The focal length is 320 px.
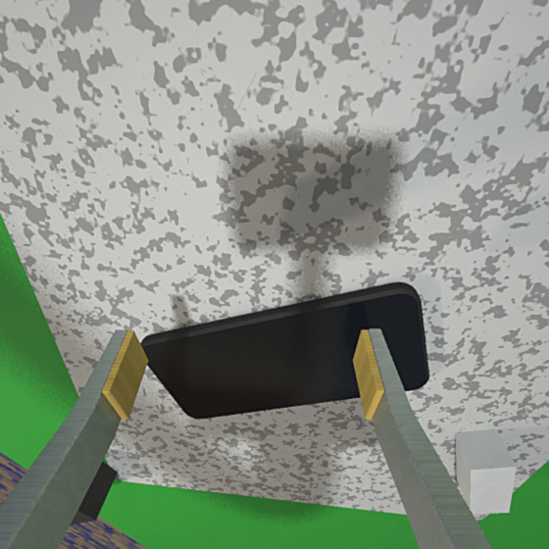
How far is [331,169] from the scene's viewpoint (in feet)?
0.414

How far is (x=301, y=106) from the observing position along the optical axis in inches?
4.52

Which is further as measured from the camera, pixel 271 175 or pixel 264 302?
pixel 264 302

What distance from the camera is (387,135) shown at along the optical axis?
0.118m

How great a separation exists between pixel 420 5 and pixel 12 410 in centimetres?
33.8

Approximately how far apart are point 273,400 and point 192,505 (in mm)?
206

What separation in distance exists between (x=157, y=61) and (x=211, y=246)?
0.073 m

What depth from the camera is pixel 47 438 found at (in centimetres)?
26.3

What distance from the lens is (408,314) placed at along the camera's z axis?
6.02 inches

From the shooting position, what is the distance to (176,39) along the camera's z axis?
10.7 cm

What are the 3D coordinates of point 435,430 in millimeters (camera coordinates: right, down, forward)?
(109, 106, 217)

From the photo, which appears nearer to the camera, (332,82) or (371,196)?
(332,82)

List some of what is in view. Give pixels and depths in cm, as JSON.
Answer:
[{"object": "block", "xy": [484, 471], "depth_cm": 19.6}, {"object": "phone", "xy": [288, 353], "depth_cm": 17.4}]

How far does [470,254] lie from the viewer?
0.467 ft

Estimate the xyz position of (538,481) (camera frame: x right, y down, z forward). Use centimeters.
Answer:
(20.2, 15.9, 24.4)

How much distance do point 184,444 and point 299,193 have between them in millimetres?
220

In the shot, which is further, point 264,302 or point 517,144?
point 264,302

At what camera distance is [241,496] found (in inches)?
11.66
